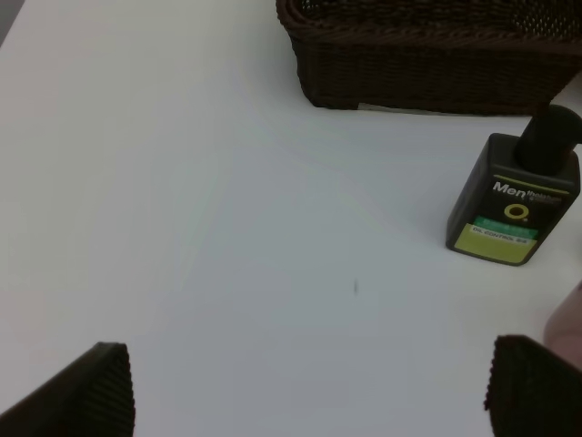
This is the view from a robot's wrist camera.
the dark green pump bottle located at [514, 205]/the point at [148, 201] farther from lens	The point at [148, 201].
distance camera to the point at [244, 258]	0.450 m.
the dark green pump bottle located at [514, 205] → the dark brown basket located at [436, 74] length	0.163 m.
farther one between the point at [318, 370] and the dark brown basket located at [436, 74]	The dark brown basket located at [436, 74].
